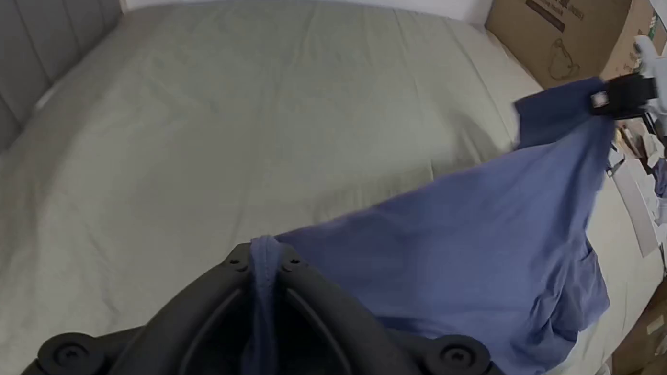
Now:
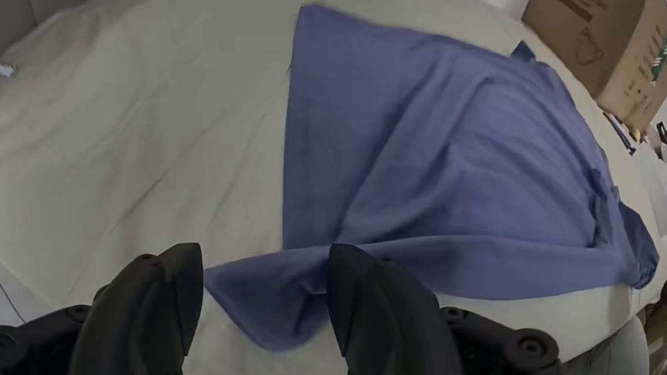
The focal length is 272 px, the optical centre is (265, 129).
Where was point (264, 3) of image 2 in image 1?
[189, 139]
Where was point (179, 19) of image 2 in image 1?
[105, 188]
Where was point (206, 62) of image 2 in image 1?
[139, 271]
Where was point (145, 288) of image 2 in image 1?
on the gripper
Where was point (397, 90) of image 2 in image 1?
hidden
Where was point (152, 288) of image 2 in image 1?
on the gripper
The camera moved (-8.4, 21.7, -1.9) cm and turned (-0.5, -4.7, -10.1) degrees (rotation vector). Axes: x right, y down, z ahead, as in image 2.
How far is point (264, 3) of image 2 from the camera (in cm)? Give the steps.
Same point in image 1: (189, 139)
Lens distortion: too large to triangulate
Depth by eye ~ 44.9 cm
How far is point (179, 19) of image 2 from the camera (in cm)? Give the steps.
Same point in image 1: (105, 188)
Lens distortion: too large to triangulate
Depth by eye ~ 39.3 cm
